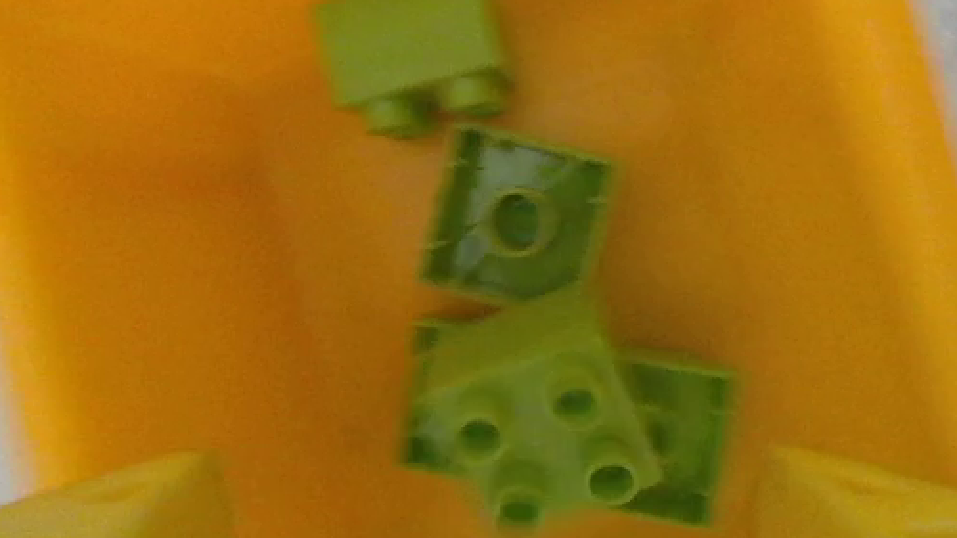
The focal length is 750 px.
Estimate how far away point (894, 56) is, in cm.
7.9
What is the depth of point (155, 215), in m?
0.13
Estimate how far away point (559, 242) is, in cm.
14.1
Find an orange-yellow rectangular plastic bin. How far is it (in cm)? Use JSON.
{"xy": [102, 223], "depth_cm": 11.5}
